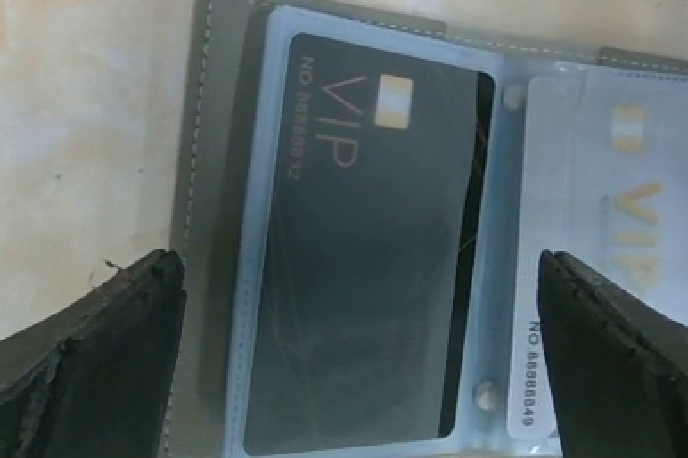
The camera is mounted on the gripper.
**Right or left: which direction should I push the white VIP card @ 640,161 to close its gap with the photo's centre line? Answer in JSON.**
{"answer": "left"}

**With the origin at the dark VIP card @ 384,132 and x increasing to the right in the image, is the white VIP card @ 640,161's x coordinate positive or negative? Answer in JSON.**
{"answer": "positive"}

